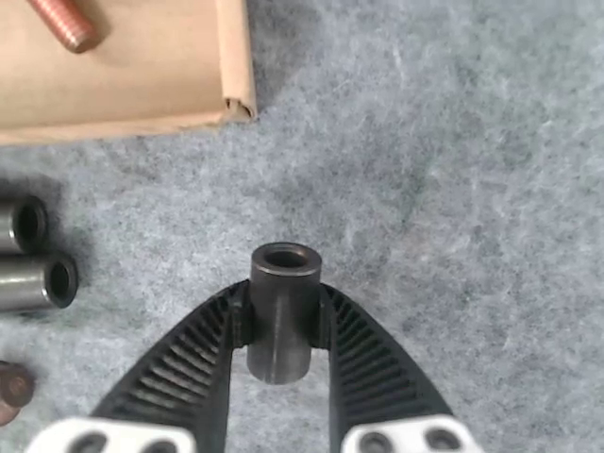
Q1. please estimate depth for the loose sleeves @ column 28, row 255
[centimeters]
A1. Somewhere near 14.3 cm.

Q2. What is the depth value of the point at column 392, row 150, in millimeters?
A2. Close to 139 mm.

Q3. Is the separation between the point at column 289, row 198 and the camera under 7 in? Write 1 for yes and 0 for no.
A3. 1

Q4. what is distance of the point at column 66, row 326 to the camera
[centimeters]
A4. Depth: 15.4 cm.

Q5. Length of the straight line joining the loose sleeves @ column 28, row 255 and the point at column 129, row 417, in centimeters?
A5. Just about 9.0 cm.

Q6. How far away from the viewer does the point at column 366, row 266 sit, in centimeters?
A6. Depth: 14.6 cm.

